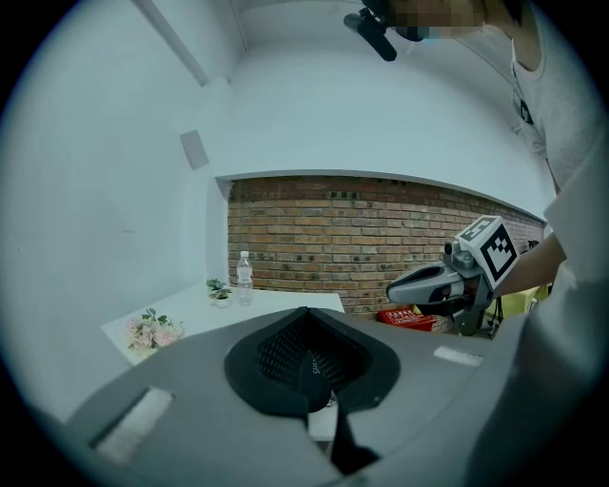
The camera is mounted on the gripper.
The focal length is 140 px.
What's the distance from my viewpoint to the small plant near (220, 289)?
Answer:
About 53.2 cm.
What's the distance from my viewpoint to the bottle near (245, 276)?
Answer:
About 52.7 cm.
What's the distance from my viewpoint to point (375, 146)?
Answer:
About 70.6 cm.
